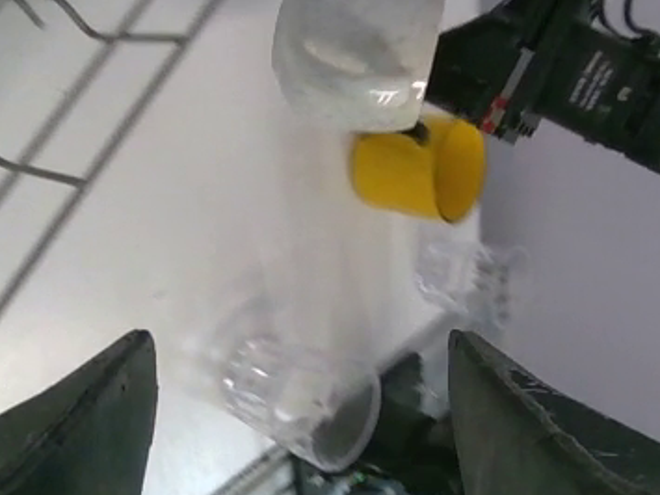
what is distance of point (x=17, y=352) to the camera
Approx. 39.8 cm

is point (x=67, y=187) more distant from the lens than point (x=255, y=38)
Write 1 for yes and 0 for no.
0

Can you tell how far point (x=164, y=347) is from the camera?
Approx. 48.5 cm

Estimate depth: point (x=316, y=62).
Approx. 37.8 cm

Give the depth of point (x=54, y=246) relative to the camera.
Approx. 40.5 cm

